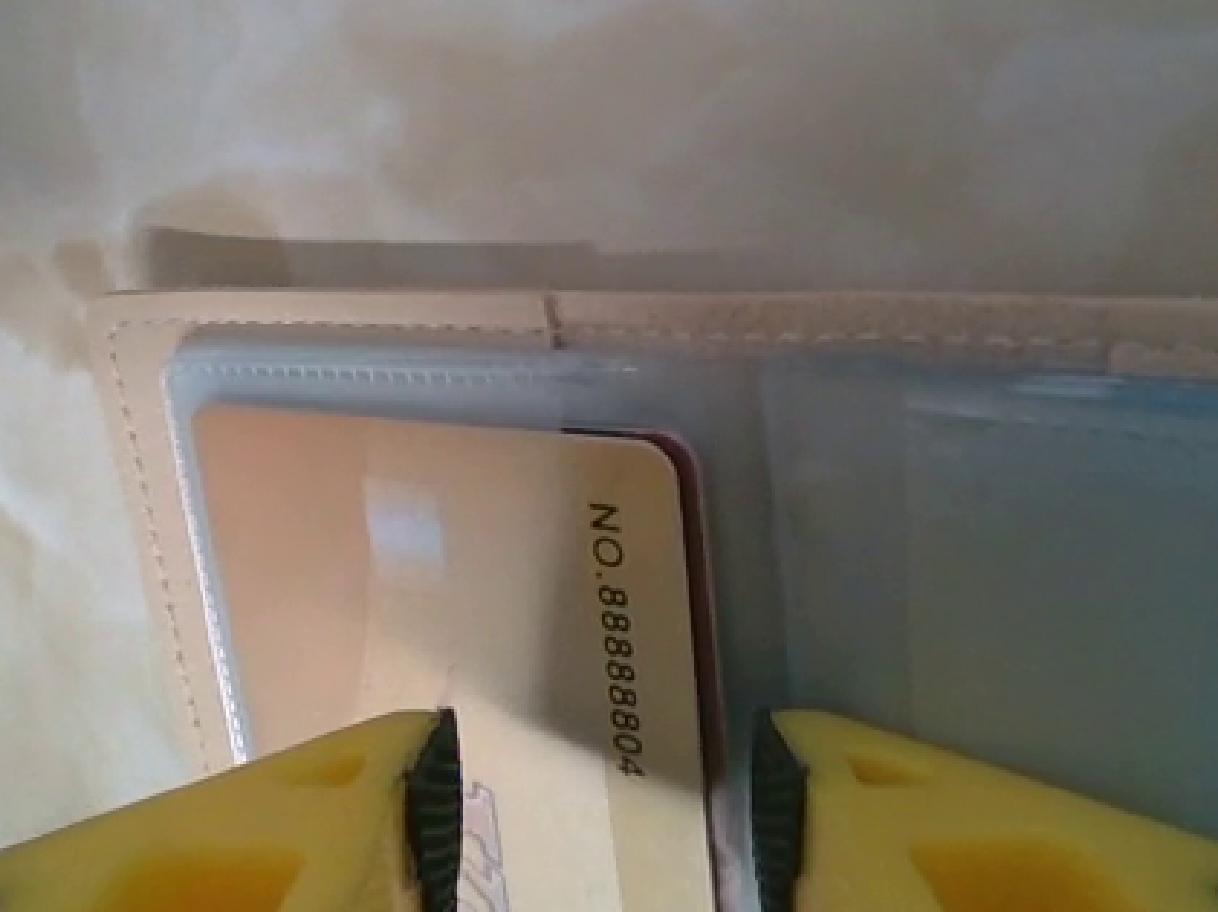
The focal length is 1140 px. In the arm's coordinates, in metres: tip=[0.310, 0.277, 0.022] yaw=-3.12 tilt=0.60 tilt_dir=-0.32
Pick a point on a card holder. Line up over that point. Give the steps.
Card holder: pixel (1123, 589)
Spot straight below the gripper: (634, 742)
Gap right in the image ≈ 0.035 m
Gap up in the image ≈ 0.021 m
Image right, in the arm's axes = (cos(yaw), sin(yaw)) = (cos(-3.12), sin(-3.12)) = (-1.000, -0.022)
Image up, in the arm's axes = (-sin(yaw), cos(yaw)) = (0.022, -1.000)
Move = gap right × image right + gap up × image up = 0.035 × (-1.000, -0.022) + 0.021 × (0.022, -1.000) = (-0.035, -0.022) m
Goal = tip + move = (0.310, 0.277) + (-0.035, -0.022) = (0.275, 0.255) m
Length of the move = √((-0.035)² + (-0.022)²) = 0.041 m
Already lined up (within 0.02 m)? 0.041 ≥ 0.02, so no
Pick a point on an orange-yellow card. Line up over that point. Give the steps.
Orange-yellow card: pixel (400, 557)
Spot straight below the gripper: (634, 742)
Gap right in the image ≈ -0.026 m
Gap up in the image ≈ 0.011 m
Image right, in the arm's axes = (cos(yaw), sin(yaw)) = (cos(-3.12), sin(-3.12)) = (-1.000, -0.022)
Image up, in the arm's axes = (-sin(yaw), cos(yaw)) = (0.022, -1.000)
Move = gap right × image right + gap up × image up = -0.026 × (-1.000, -0.022) + 0.011 × (0.022, -1.000) = (0.026, -0.010) m
Goal = tip + move = (0.310, 0.277) + (0.026, -0.010) = (0.336, 0.267) m
Length of the move = √(0.026² + (-0.010)²) = 0.028 m
Already lined up (within 0.02 m)? 0.028 ≥ 0.02, so no
